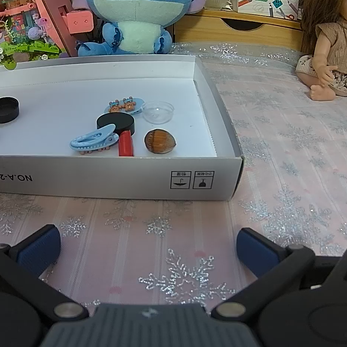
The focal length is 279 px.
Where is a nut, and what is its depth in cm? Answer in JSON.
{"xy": [160, 141], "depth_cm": 21.3}
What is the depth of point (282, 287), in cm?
6.3
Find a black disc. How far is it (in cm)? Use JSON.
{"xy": [116, 122], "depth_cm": 24.0}
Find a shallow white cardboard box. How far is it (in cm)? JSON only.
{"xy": [87, 181], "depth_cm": 17.1}
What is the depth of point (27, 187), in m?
0.18
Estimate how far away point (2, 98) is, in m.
0.27
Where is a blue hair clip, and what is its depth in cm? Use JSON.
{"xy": [94, 141], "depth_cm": 21.5}
